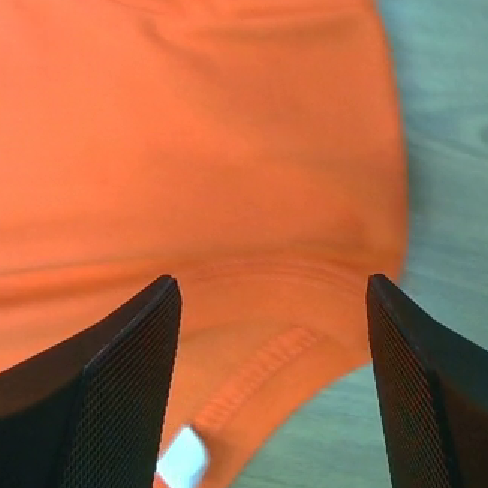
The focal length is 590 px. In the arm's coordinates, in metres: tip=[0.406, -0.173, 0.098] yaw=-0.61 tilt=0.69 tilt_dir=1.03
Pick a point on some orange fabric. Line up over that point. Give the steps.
Orange fabric: at (104, 74)
Spot straight below the gripper: (290, 223)
Error right in the picture ≈ -0.069 m
Error up in the picture ≈ 0.058 m
Picture right, in the arm's axes = (cos(yaw), sin(yaw)) = (cos(-0.61), sin(-0.61)) = (0.820, -0.573)
Picture up, in the arm's axes = (-sin(yaw), cos(yaw)) = (0.573, 0.820)
Move = error right × picture right + error up × picture up = -0.069 × (0.820, -0.573) + 0.058 × (0.573, 0.820) = (-0.023, 0.087) m
New position = tip + move = (0.406, -0.173) + (-0.023, 0.087) = (0.383, -0.086) m
Distance to move = √((-0.023)² + 0.087²) = 0.090 m
Lined up already (within 0.02 m)? 0.090 ≥ 0.02, so no
